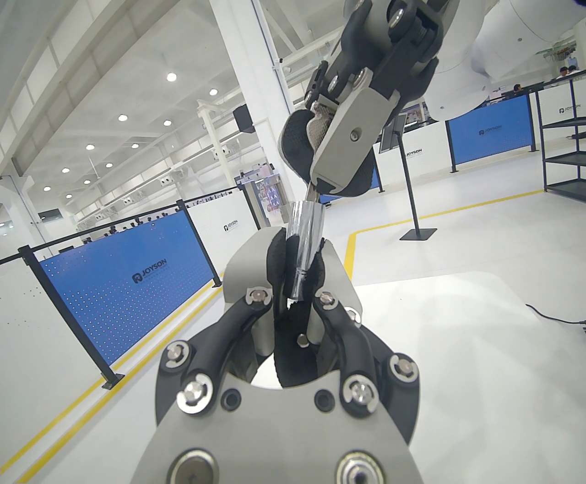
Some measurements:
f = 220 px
Along the viewing direction, how far away is point x=172, y=17?
=> About 3.24 m.
Which has the larger depth value, point x=312, y=204 or point x=425, y=266?
=> Point x=425, y=266, by depth.
Is point x=501, y=232 nearer to the point the photo was taken from than point x=196, y=8? Answer yes or no.
=> Yes.
How far into the scene is point x=316, y=457, counting from the camera?
=> Looks like 0.05 m.
Depth to point x=395, y=358, please.
=> That's 0.07 m.
How much distance lies between point x=501, y=232 and point x=316, y=457, point to point?
=> My estimate is 2.56 m.
